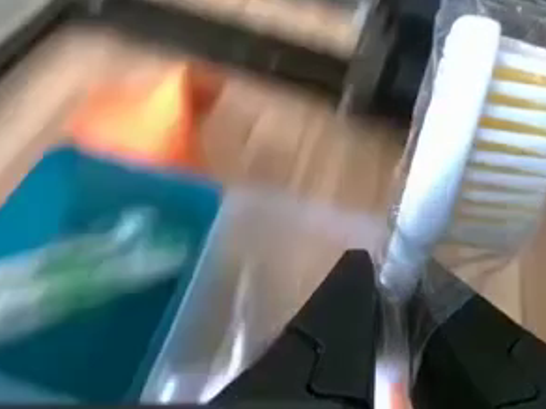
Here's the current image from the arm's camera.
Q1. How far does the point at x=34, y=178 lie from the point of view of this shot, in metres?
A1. 0.422 metres

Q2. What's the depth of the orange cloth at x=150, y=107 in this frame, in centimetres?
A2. 48.8 centimetres

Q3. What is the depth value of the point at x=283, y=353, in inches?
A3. 2.7 inches

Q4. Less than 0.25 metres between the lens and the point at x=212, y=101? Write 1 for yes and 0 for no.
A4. 0

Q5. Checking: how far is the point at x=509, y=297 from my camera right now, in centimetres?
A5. 48.5 centimetres

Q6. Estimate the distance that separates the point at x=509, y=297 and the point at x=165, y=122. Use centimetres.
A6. 31.2 centimetres

